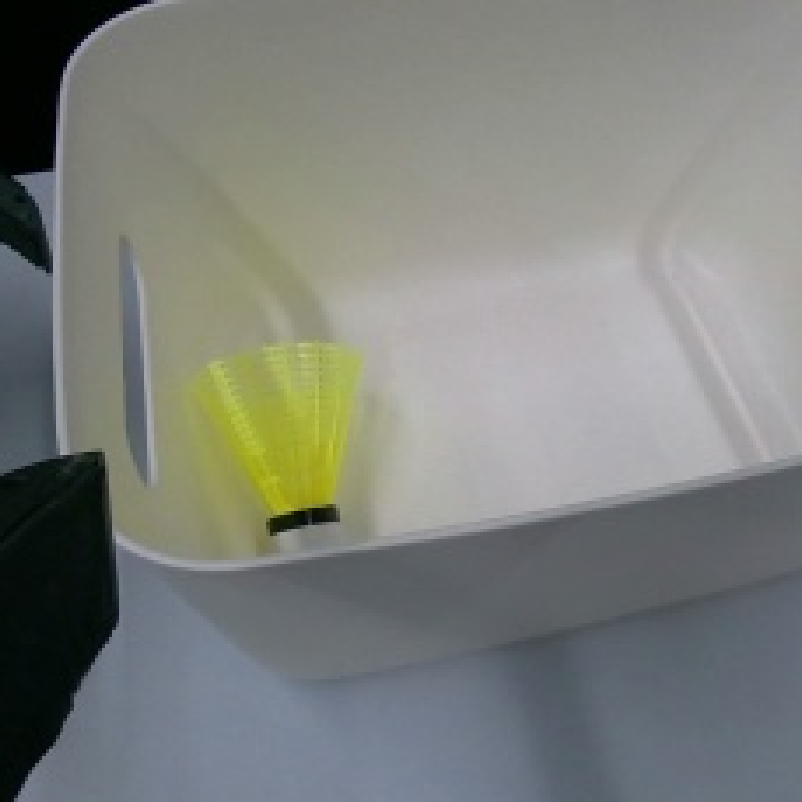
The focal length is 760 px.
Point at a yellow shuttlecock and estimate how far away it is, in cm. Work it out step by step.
Location: (285, 429)
Endpoints: (270, 345), (309, 512)
Apparent size = sqrt((309 - 270)^2 + (512 - 345)^2) = 171 px
Real size: about 6.0 cm
Depth = focal length * real size / apparent size = 760 * 6.0 / 171 = 26.7 cm
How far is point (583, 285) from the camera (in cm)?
35.1
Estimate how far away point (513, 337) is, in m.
0.338
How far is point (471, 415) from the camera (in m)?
0.320
